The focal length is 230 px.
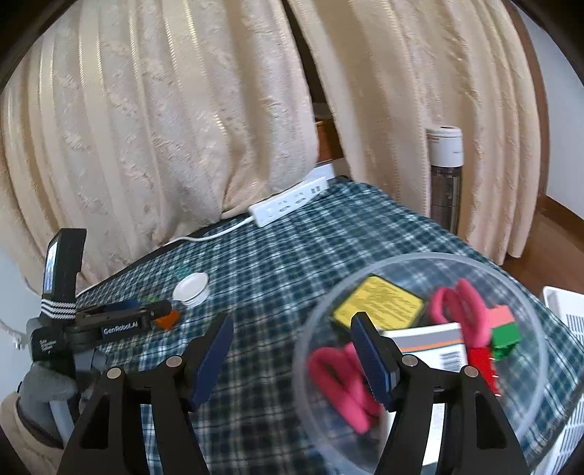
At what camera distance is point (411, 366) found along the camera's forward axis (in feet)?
0.230

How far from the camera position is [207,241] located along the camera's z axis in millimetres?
491

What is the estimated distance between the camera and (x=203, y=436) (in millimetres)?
149

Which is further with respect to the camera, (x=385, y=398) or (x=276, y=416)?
(x=276, y=416)

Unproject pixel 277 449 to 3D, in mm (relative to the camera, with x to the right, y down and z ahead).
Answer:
(-13, 155, 132)

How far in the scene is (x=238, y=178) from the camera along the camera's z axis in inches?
20.08

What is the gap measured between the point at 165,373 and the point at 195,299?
264mm

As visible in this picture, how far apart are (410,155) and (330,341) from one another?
455 millimetres

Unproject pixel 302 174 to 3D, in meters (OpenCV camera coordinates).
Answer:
(0.018, -0.173, 0.451)

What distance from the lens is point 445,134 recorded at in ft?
1.273

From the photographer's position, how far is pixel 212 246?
18.19 inches

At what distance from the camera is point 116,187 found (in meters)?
0.424

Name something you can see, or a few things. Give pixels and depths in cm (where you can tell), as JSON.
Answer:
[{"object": "yellow card", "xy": [379, 303], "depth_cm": 18.2}, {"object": "clear plastic bowl", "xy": [511, 298]}, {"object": "white basket", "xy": [569, 322]}]

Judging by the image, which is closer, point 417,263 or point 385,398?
point 385,398

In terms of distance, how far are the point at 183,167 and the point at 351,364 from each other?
0.444m

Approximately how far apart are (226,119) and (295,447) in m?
0.565

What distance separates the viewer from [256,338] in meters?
0.237
